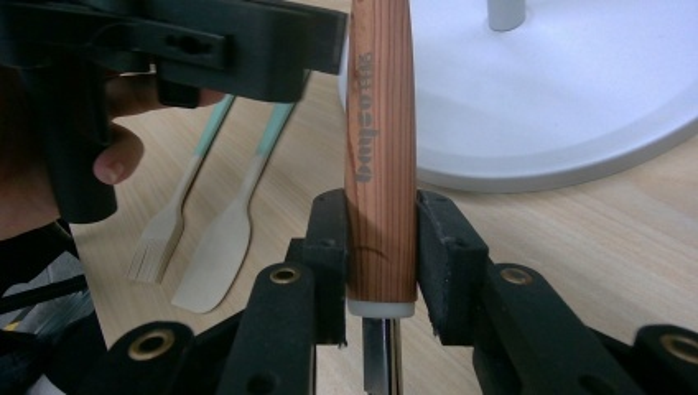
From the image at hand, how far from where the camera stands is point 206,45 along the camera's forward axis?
3.83 inches

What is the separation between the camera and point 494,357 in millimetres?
68

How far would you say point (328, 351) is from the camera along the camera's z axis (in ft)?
0.54

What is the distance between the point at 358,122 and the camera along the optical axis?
88 mm

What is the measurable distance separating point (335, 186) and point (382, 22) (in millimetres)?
126

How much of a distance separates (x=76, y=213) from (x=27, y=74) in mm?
66

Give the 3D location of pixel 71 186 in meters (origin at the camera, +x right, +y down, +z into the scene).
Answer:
(-0.128, -0.005, 0.165)

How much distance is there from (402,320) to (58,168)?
16.8cm

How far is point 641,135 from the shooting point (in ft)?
0.45

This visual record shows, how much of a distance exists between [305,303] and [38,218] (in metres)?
0.18

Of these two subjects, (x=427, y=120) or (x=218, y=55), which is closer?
(x=218, y=55)

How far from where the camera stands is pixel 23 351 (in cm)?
30.8

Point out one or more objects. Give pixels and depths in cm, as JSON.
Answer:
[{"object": "pale spatula", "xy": [216, 247], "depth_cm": 22.4}, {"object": "pale brush", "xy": [168, 226], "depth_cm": 24.3}]

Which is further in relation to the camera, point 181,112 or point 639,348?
point 181,112

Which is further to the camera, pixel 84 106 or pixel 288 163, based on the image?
pixel 288 163

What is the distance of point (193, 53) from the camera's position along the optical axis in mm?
98

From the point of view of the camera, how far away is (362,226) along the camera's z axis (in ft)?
0.29

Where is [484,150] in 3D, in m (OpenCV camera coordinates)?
(0.064, -0.022, 0.165)
